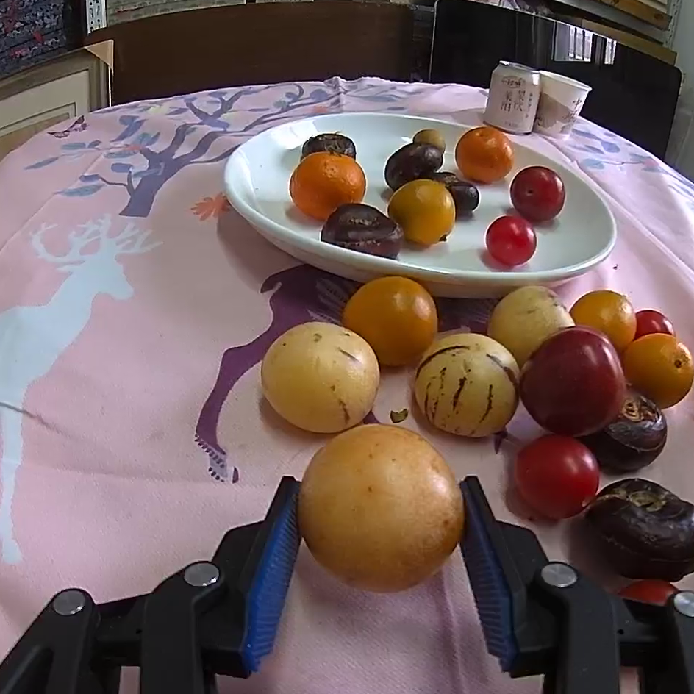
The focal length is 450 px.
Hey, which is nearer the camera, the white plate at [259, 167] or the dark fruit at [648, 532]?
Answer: The dark fruit
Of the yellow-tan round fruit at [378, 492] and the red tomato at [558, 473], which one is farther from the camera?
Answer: The red tomato
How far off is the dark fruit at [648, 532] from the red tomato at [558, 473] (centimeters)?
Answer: Approx. 3.6 centimeters
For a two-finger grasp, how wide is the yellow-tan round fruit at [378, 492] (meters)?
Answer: Approx. 0.041 meters
